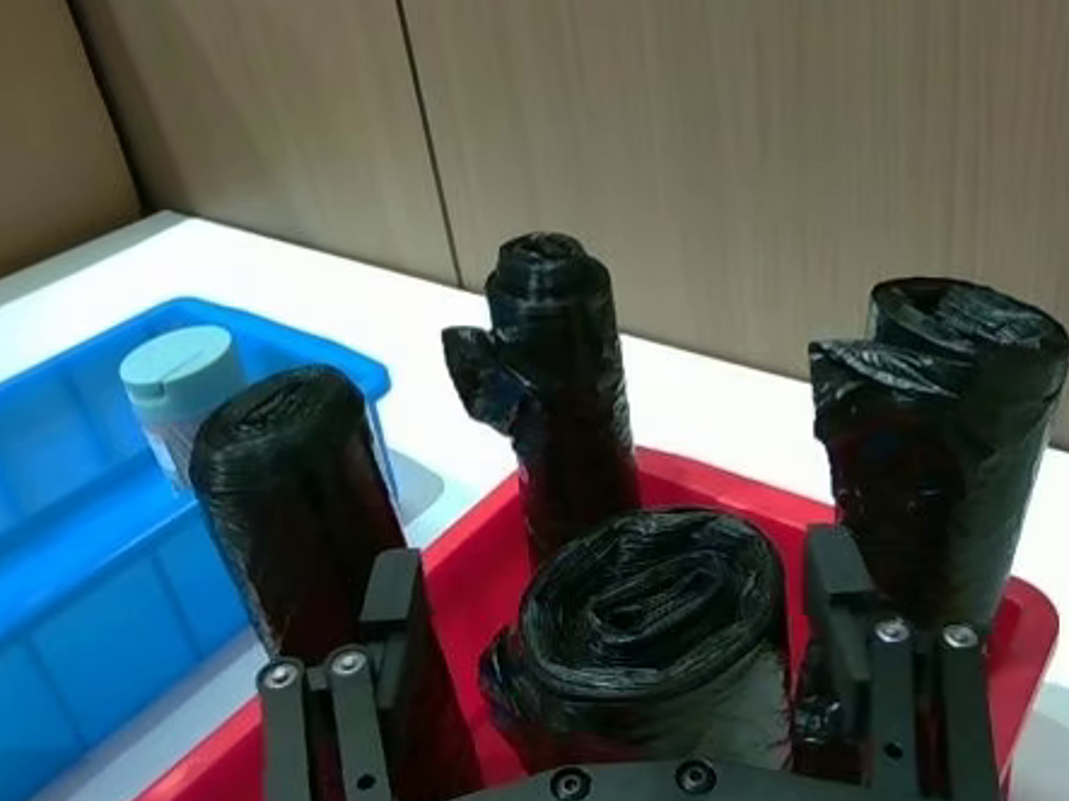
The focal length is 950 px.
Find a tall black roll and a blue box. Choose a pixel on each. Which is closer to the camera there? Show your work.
Tall black roll: pixel (937, 406), depth ≈ 21.3 cm
Blue box: pixel (13, 575), depth ≈ 42.8 cm
Comparison: 21.3 < 42.8
Answer: tall black roll
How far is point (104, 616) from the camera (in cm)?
33.1
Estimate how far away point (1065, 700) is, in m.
0.313
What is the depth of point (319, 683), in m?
0.136
